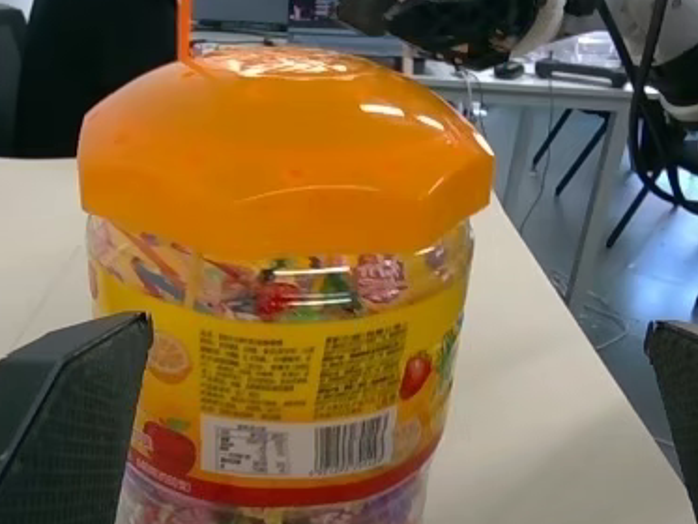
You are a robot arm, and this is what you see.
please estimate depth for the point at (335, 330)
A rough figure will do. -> ~199 millimetres
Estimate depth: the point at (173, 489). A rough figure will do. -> ~228 millimetres
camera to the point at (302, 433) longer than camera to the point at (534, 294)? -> no
